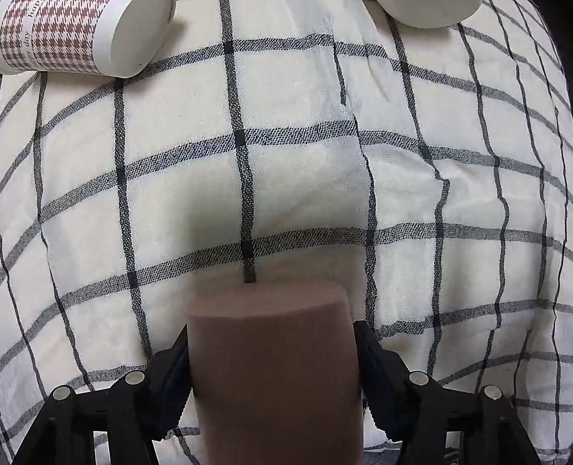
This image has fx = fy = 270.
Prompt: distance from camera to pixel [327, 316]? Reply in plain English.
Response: It's about 7.6 cm away.

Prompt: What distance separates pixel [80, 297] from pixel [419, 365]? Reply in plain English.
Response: Best guess: 20.4 cm.

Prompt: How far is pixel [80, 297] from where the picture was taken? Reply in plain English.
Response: Pixel [80, 297] sits about 11.5 cm away.

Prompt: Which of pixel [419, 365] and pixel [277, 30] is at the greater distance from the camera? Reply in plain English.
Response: Pixel [419, 365] is deeper.

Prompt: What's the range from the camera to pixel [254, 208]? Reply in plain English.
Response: Close to 12.1 cm.

